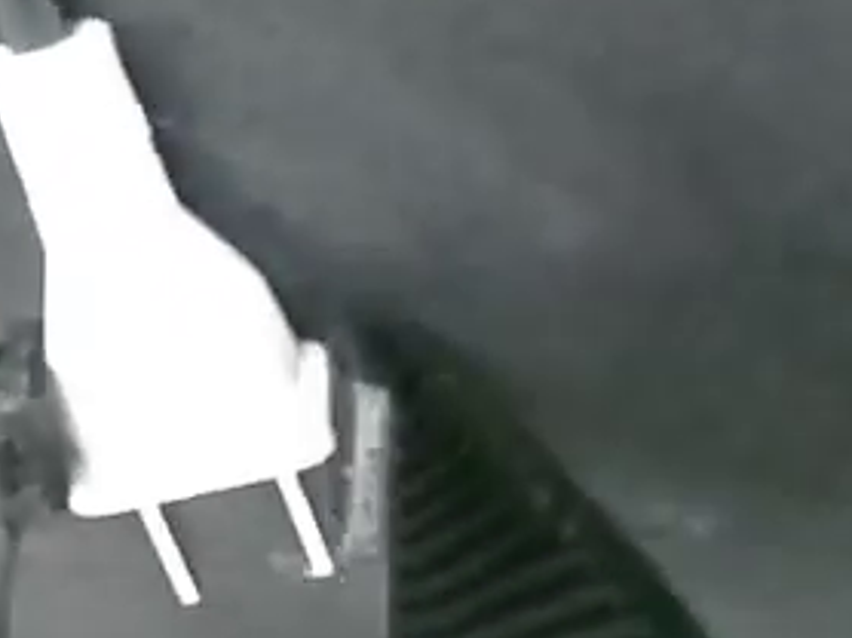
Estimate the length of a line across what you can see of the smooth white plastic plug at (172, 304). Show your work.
True size: about 2.0 cm
Edges: (45, 330), (267, 285)
Apparent size = sqrt((267 - 45)^2 + (330 - 285)^2) = 227 px
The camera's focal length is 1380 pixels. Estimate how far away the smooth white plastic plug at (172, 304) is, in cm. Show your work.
Depth = focal length * true size / apparent size = 1380 * 2.0 / 227 = 12.2 cm
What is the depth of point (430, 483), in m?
0.107
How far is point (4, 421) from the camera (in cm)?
11.4
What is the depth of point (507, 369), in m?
0.116
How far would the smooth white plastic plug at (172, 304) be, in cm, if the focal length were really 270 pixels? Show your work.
Depth = focal length * true size / apparent size = 270 * 2.0 / 227 = 2.4 cm
